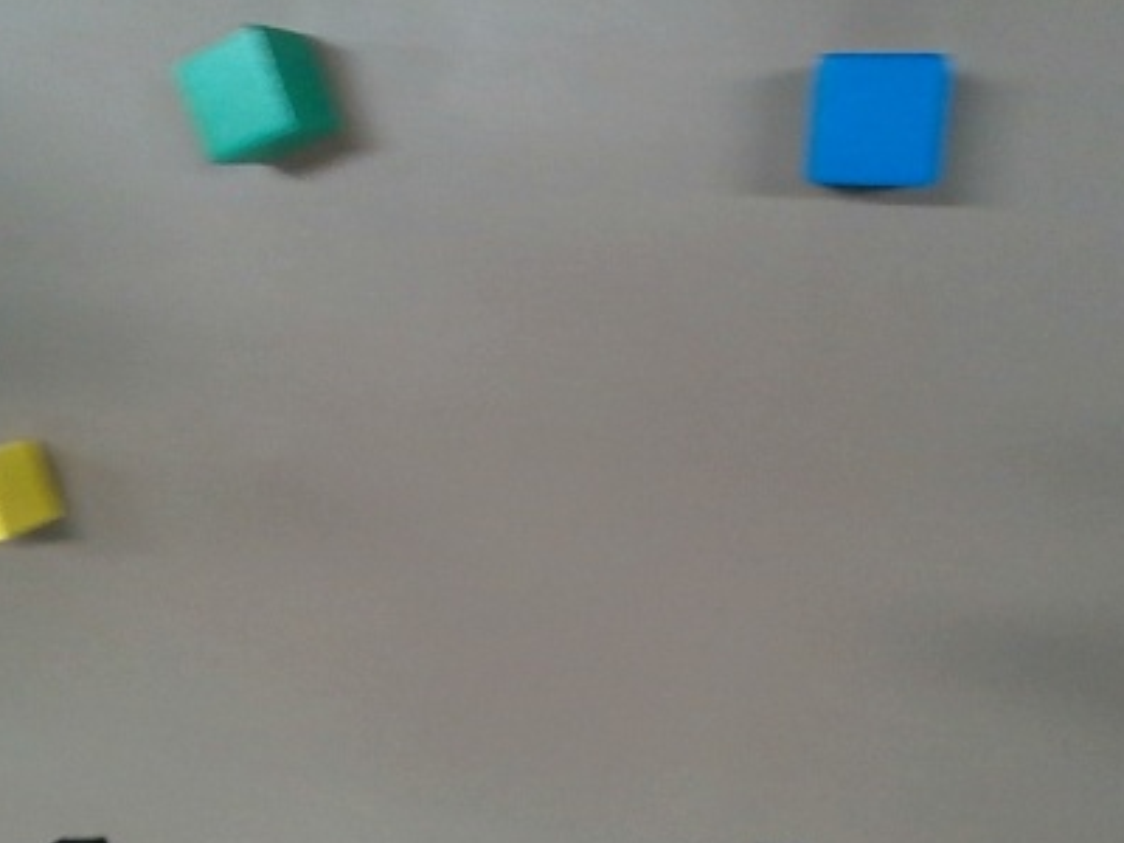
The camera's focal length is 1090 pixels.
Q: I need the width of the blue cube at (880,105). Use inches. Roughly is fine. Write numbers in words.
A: Two inches.
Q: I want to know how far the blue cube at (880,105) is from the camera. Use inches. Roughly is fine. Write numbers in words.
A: Sixteen inches.
